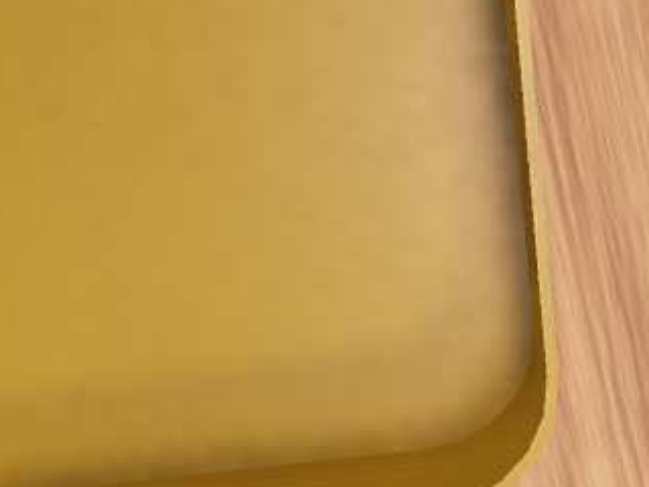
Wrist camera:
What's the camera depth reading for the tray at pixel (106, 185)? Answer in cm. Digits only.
25.7
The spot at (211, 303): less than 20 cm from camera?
No
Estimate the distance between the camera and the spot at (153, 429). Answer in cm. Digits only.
27.2
